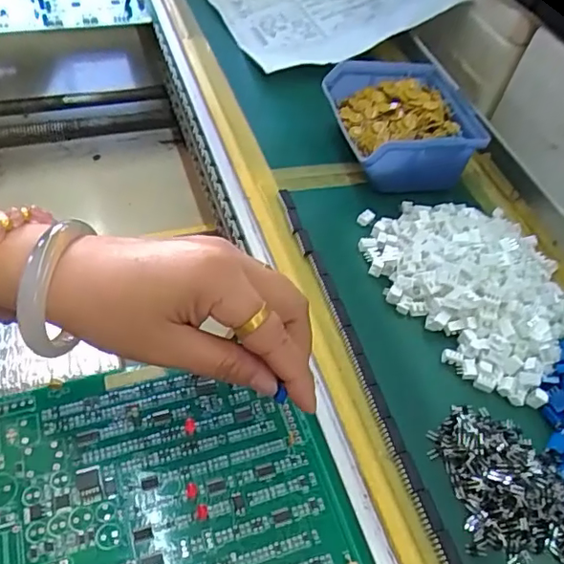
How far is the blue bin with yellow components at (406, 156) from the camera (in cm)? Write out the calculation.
Edges: (339, 128), (486, 128)
Actual size ≈ 10.9 cm
Size in pixels = 486 − 339 = 147 px
Focal length ≈ 560 px
Depth = focal length × actual size / size in pixels = 560 × 10.9 / 147 = 41.5 cm
